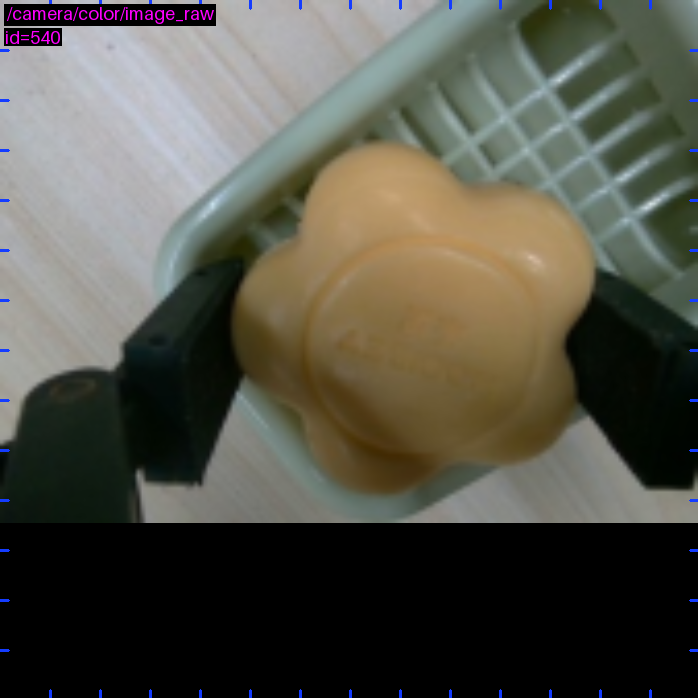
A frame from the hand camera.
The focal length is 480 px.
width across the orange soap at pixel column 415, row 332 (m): 0.06
